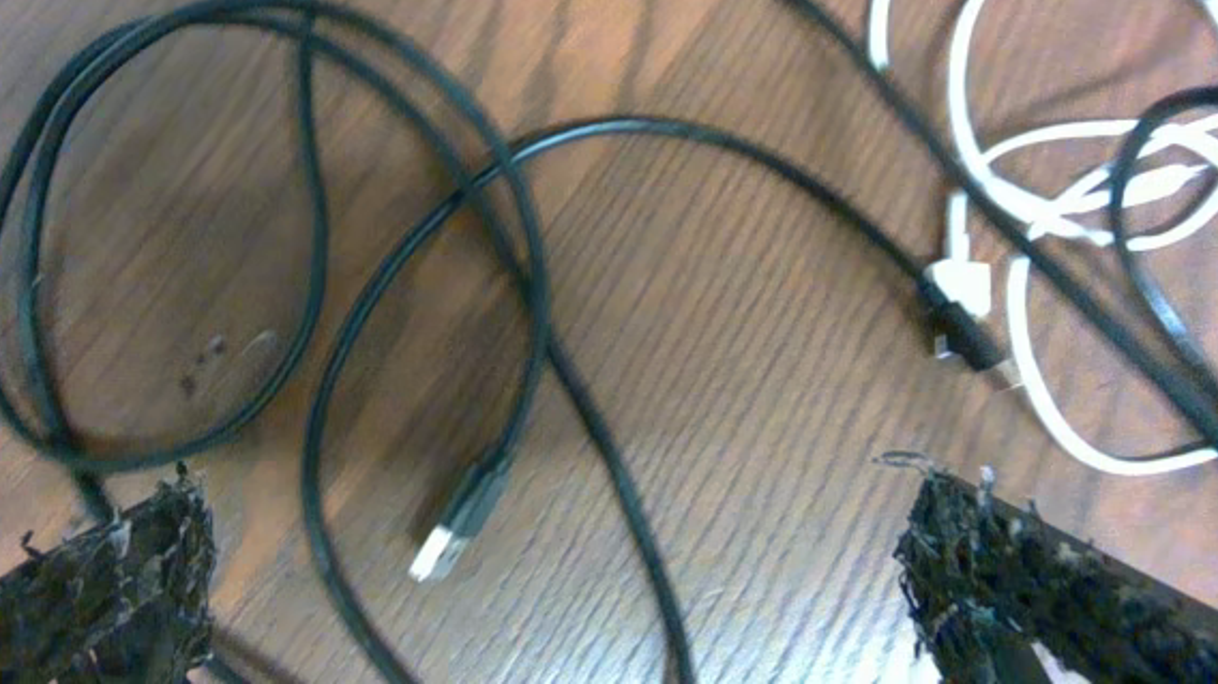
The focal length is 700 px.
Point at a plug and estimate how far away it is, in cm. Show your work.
Position in the image: (472, 502)
Edges: (423, 580), (497, 462)
Apparent span = sqrt((497 - 423)^2 + (580 - 462)^2) = 139 px
Physical span: about 3.2 cm
Distance from the camera = focal length * physical span / apparent span = 700 * 3.2 / 139 = 16.1 cm
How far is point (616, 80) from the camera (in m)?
0.20
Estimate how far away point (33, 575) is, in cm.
7.3
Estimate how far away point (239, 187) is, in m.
0.19
